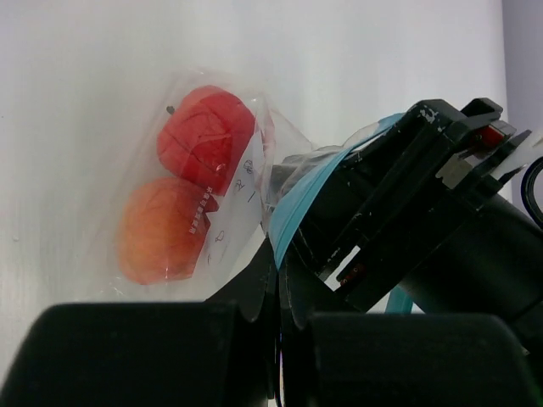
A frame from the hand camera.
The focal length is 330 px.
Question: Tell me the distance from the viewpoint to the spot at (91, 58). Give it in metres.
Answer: 0.213 metres

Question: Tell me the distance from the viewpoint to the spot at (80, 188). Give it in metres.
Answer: 0.205 metres

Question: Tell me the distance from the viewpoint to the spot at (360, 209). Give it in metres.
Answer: 0.120 metres

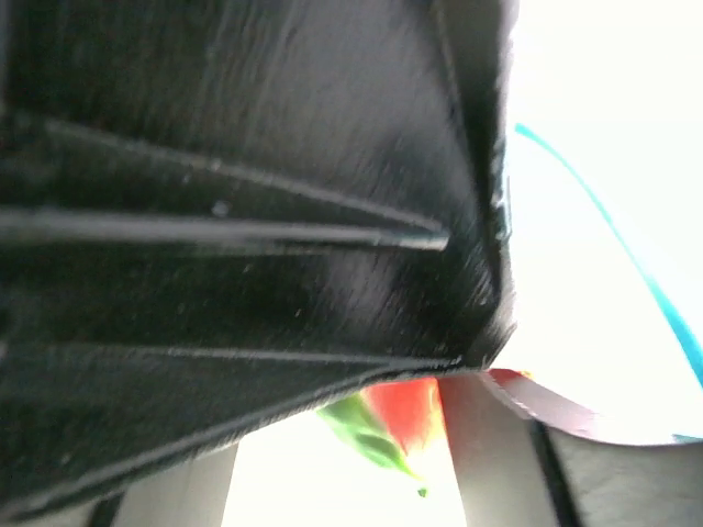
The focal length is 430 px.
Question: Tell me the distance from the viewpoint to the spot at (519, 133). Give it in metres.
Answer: 0.199 metres

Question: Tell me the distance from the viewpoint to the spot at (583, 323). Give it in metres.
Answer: 0.202 metres

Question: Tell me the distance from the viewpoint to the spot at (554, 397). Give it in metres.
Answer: 0.082 metres

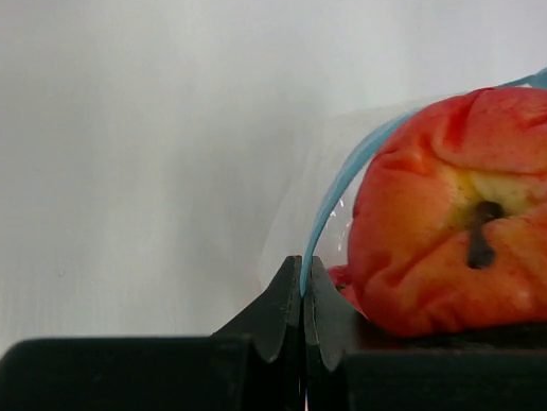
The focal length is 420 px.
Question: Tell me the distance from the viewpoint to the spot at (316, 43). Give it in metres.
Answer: 0.310 metres

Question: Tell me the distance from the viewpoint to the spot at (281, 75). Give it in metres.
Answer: 0.288 metres

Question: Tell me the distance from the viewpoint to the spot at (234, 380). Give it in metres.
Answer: 0.034 metres

